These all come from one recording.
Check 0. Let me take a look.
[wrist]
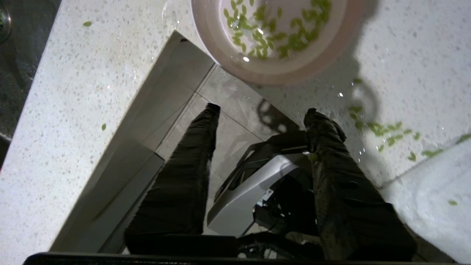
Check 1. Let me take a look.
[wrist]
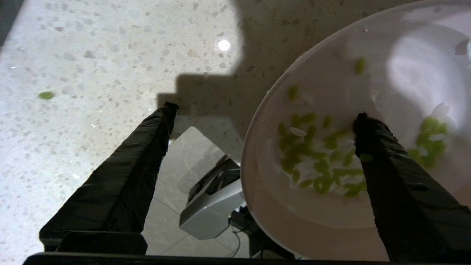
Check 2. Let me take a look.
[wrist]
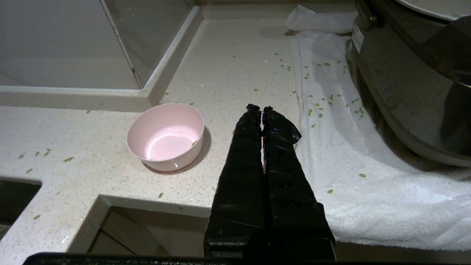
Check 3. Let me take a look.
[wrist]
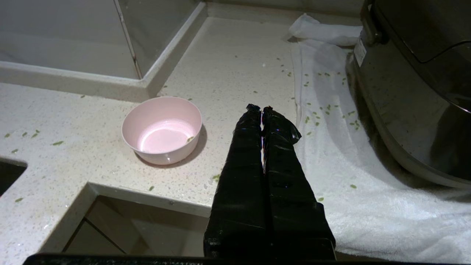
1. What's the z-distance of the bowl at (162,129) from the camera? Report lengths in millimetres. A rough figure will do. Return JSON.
{"estimate_mm": 417}
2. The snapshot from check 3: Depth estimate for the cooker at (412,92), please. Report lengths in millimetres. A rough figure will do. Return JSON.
{"estimate_mm": 296}
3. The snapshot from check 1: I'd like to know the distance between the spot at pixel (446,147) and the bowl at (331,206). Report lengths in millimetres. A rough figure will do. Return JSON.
{"estimate_mm": 77}
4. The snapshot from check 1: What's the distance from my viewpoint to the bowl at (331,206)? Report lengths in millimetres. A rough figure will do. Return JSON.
{"estimate_mm": 157}
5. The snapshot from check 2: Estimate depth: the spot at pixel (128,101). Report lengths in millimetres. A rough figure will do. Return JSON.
{"estimate_mm": 453}
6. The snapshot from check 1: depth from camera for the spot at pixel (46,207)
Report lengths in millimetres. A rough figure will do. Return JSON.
{"estimate_mm": 204}
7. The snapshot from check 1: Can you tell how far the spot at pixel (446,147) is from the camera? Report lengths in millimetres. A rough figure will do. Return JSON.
{"estimate_mm": 147}
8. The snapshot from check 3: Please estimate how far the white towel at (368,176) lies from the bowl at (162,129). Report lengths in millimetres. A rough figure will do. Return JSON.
{"estimate_mm": 341}
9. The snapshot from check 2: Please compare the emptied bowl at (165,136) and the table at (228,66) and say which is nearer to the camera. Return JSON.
{"estimate": "emptied bowl"}
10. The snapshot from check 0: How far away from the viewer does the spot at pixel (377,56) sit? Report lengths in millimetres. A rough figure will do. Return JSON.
{"estimate_mm": 229}
